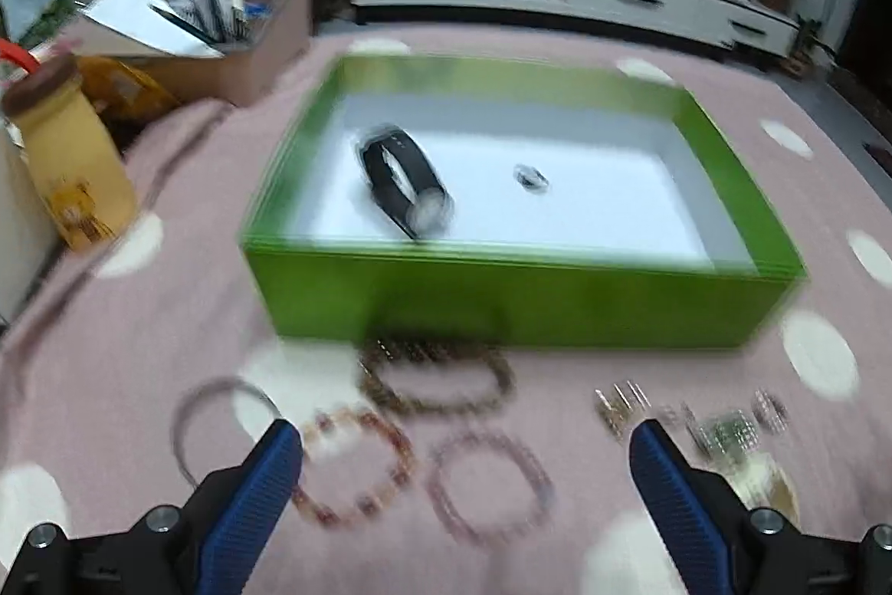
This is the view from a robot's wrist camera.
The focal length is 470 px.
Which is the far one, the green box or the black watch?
The black watch.
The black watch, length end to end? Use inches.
2.8 inches.
